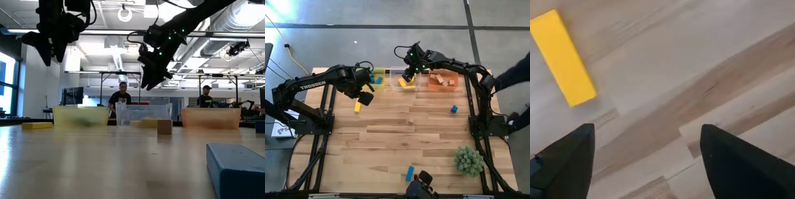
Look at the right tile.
[request] find the forward offset of the yellow bar at <561, 57> from the fingertips along the tool axis
[reply] About 14.8cm.
[request] lateral offset of the yellow bar at <561, 57> from the gripper fingers?
[reply] Left by 7.3cm.
